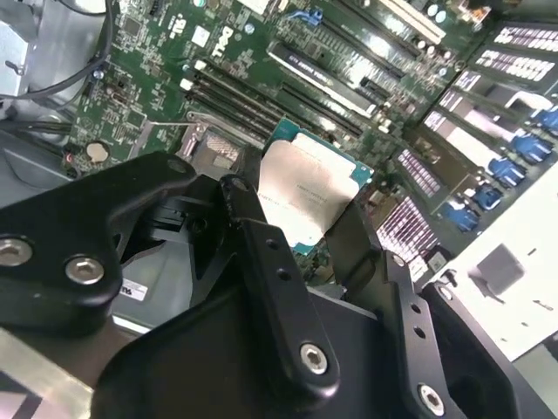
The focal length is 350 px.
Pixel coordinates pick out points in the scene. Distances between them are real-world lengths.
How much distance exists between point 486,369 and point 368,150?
0.917ft

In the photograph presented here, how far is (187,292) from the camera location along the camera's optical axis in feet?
1.06

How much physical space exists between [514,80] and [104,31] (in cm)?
32.4

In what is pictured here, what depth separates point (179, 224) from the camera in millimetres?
105

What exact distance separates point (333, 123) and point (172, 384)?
0.30m

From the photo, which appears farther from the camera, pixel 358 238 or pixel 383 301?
pixel 358 238

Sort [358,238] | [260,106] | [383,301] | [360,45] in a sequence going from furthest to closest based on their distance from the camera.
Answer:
[260,106] → [360,45] → [358,238] → [383,301]

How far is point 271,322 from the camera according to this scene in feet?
0.21

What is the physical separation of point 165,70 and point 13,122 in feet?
0.54

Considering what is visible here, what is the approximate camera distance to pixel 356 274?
12.7cm

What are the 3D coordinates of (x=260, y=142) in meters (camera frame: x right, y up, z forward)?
(-0.017, 0.064, 0.342)

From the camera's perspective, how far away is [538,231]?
16.01 inches

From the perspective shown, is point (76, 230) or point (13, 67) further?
point (13, 67)

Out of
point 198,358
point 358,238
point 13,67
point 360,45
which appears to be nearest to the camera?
point 198,358

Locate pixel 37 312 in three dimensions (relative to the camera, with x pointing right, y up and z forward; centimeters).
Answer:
(-3.8, -1.7, 5.5)

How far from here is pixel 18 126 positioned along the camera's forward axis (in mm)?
336

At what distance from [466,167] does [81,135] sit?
34.4 cm

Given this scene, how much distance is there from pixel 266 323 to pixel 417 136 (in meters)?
0.28

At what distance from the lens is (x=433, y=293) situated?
0.362 ft

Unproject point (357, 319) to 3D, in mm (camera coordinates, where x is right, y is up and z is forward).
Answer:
(20, -29, 88)

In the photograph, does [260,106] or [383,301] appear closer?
[383,301]

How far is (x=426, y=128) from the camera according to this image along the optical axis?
1.040ft

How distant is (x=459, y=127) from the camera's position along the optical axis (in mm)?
279
